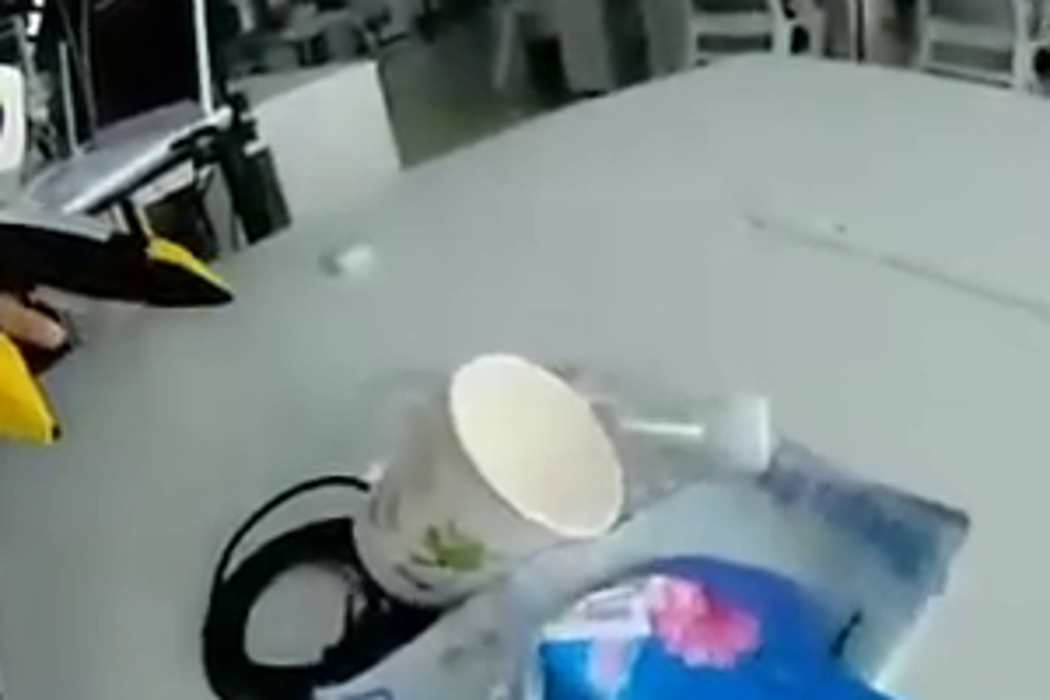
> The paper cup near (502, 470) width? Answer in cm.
5.6
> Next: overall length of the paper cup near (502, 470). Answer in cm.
9.6
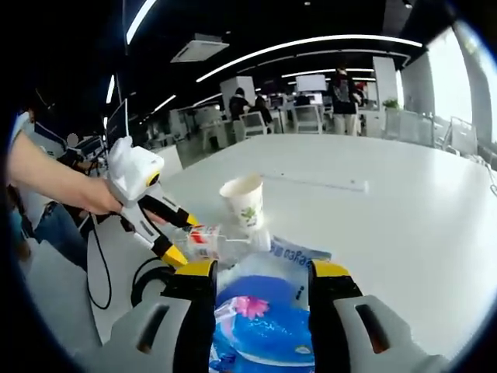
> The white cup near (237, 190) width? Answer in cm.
5.6
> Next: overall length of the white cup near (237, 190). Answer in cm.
9.5
